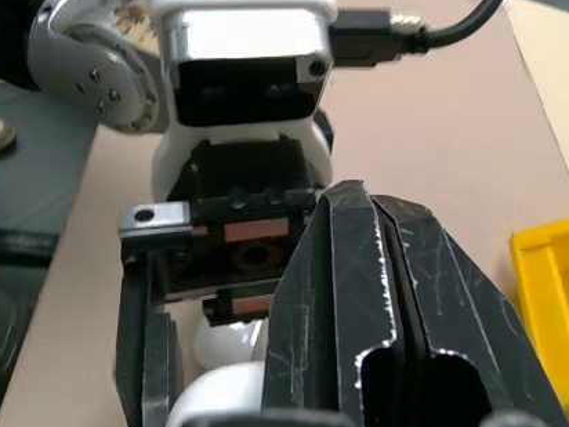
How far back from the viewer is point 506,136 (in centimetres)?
48.3

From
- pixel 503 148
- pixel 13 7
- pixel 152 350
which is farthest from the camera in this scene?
pixel 503 148

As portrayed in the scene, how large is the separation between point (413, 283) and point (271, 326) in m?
0.018

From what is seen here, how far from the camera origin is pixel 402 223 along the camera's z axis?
7.6 centimetres

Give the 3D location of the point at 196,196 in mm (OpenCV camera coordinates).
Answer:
(-26, -5, 164)

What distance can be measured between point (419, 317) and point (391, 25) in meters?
0.124

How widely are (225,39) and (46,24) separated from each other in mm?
156

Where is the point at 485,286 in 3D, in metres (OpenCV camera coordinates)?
(0.025, 0.009, 0.067)

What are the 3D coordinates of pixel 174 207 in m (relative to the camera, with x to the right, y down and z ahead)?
(-0.031, -0.002, 0.160)

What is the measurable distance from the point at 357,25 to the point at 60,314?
219 mm

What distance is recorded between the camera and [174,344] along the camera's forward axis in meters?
0.152

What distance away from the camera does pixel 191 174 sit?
0.174 metres

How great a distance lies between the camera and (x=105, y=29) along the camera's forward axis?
23.7 cm

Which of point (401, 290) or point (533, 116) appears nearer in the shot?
point (401, 290)

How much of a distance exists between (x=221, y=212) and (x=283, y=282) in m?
0.088

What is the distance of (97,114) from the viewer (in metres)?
0.266

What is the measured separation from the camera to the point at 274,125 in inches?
6.66

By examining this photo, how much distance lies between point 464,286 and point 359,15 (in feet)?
0.383

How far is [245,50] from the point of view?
5.16 inches

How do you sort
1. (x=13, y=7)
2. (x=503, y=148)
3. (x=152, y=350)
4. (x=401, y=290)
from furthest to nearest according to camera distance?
1. (x=503, y=148)
2. (x=13, y=7)
3. (x=152, y=350)
4. (x=401, y=290)

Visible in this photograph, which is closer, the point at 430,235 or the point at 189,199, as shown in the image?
the point at 430,235

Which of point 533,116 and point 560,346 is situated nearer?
point 560,346

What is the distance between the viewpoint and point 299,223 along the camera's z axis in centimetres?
16.2
